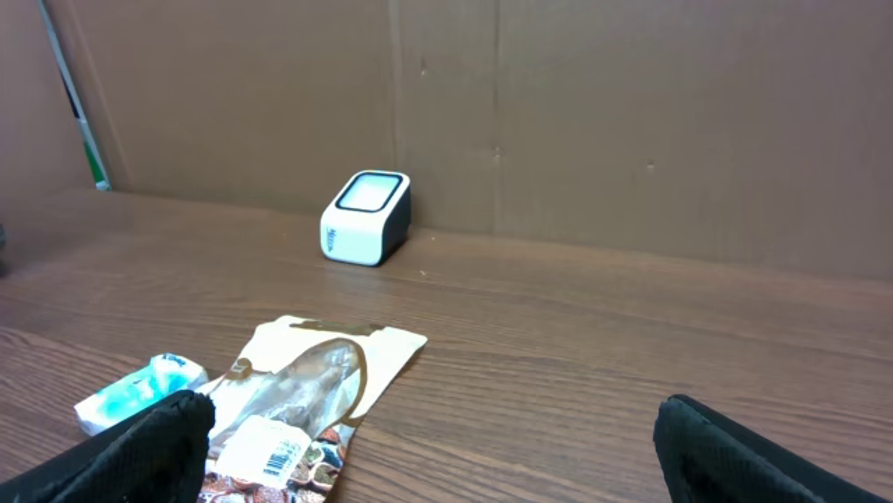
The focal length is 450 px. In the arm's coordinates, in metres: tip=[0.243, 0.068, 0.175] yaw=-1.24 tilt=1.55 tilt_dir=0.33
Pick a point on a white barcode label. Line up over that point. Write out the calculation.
White barcode label: pixel (272, 450)
Spot straight below the gripper: below the picture
Error right in the picture ≈ -0.107 m
Error up in the picture ≈ 0.126 m
Picture right, in the arm's axes = (cos(yaw), sin(yaw)) = (cos(-1.24), sin(-1.24)) = (0.325, -0.946)
Picture up, in the arm's axes = (-sin(yaw), cos(yaw)) = (0.946, 0.325)
Move = error right × picture right + error up × picture up = -0.107 × (0.325, -0.946) + 0.126 × (0.946, 0.325) = (0.084, 0.142) m
Goal = tip + move = (0.243, 0.068) + (0.084, 0.142) = (0.327, 0.210) m
Length of the move = √(0.084² + 0.142²) = 0.165 m
Lined up already (within 0.02 m)? 0.165 ≥ 0.02, so no
